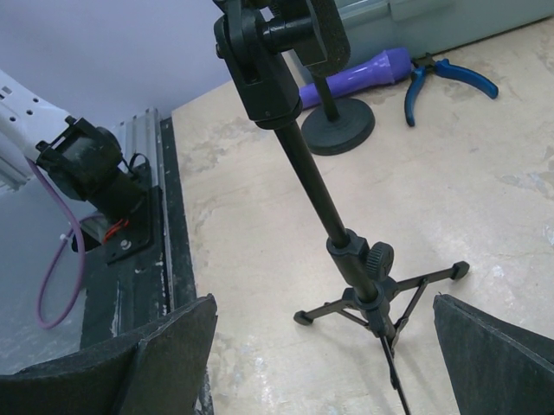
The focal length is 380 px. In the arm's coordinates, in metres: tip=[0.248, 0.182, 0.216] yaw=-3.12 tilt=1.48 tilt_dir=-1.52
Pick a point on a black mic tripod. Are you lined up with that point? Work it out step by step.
Black mic tripod: pixel (254, 39)
Going straight down, the gripper lands: below the picture
Gap right in the picture: about 0.002 m
Gap up in the picture: about 0.053 m
Picture right, in the arm's axes = (cos(yaw), sin(yaw)) = (cos(-3.12), sin(-3.12)) = (-1.000, -0.022)
Picture up, in the arm's axes = (-sin(yaw), cos(yaw)) = (0.022, -1.000)
Move = gap right * picture right + gap up * picture up = 0.002 * (-1.000, -0.022) + 0.053 * (0.022, -1.000) = (-0.001, -0.053) m
Goal = tip + move = (0.248, 0.182) + (-0.001, -0.053) = (0.247, 0.129) m
Distance to move = sqrt((-0.001)^2 + (-0.053)^2) = 0.053 m
Lined up (within 0.02 m)? 0.053 >= 0.02, so no
